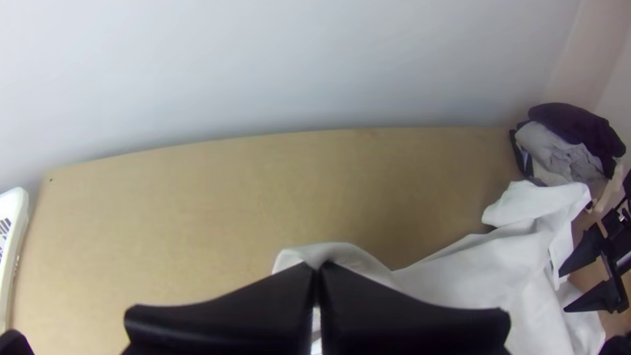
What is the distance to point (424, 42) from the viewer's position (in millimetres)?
537

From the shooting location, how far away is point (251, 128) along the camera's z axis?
0.56 meters

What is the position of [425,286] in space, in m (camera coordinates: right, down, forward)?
(0.128, 0.124, 0.285)

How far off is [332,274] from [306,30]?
47.5 centimetres

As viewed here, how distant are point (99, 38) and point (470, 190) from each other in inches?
27.24

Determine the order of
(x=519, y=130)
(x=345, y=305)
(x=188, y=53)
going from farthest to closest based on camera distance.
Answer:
1. (x=519, y=130)
2. (x=188, y=53)
3. (x=345, y=305)

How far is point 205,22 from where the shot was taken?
1.263ft

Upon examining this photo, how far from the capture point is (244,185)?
0.36 metres

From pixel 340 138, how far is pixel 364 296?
1.388ft

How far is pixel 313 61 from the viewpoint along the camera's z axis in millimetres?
501

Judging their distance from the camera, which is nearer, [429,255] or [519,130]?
[429,255]

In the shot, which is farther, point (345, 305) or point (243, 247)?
point (243, 247)

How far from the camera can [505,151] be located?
0.56 m

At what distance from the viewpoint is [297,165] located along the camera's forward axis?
40.8 centimetres

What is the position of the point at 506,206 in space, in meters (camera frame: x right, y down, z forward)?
(0.280, 0.038, 0.337)

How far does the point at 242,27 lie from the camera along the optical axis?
414mm

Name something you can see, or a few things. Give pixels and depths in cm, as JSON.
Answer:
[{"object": "t-shirt", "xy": [463, 273], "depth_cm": 29.9}]

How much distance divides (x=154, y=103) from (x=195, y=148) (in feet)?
0.50
